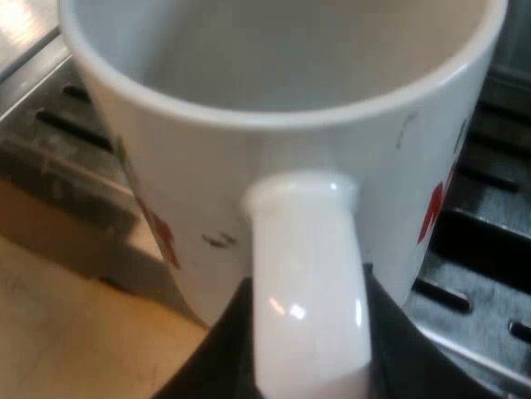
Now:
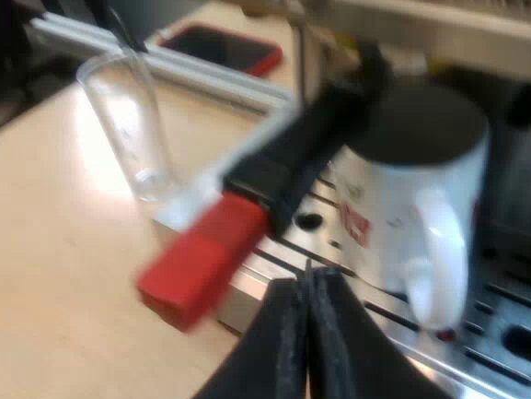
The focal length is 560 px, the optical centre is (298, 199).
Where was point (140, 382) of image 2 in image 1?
out of view
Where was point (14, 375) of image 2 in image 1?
out of view
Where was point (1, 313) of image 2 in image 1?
out of view
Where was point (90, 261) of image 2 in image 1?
out of view
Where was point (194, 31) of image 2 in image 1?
out of view
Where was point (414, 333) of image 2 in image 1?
hidden
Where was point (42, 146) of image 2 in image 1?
out of view
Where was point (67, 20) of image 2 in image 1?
out of view
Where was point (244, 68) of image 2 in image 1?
out of view
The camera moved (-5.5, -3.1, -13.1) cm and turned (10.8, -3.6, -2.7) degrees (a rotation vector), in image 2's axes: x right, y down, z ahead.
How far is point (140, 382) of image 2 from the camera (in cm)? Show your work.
Match in image 1: out of view, so can't triangulate
Depth ≈ 36.3 cm
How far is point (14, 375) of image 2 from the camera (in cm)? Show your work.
Match in image 1: out of view, so can't triangulate
Depth ≈ 37.2 cm
